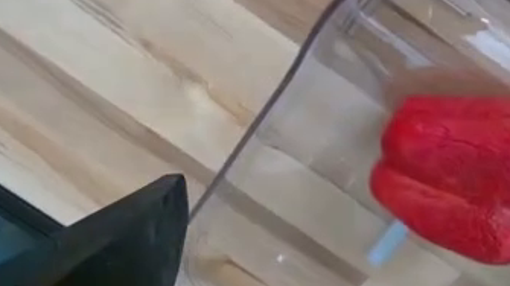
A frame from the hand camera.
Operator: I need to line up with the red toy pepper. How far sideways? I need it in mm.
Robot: About 49 millimeters right.
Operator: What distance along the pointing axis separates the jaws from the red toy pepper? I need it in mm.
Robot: Around 87 millimeters to go.
